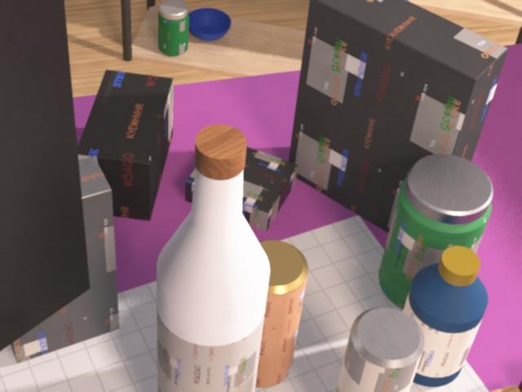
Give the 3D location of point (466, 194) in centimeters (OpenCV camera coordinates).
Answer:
(16.8, -0.1, 76.2)

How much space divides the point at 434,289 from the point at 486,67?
7.28 inches

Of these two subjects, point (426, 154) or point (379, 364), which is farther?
point (426, 154)

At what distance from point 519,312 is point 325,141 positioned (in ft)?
0.79

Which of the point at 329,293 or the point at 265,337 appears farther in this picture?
the point at 329,293

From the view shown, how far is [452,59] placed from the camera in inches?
29.89

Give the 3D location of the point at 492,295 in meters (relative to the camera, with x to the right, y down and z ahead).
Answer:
(0.215, 0.092, 0.868)

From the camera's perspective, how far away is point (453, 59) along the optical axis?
0.76 m

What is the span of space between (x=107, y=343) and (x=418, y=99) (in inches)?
13.28

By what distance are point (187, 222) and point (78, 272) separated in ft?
0.42

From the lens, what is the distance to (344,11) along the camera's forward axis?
79.4cm

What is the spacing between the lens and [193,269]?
23.18 inches

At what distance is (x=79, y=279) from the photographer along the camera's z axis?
2.246 feet

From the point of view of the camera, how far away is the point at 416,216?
2.513 ft

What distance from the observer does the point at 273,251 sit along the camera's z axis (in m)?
0.71

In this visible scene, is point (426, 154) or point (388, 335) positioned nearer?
point (388, 335)

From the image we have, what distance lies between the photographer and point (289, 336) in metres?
0.73
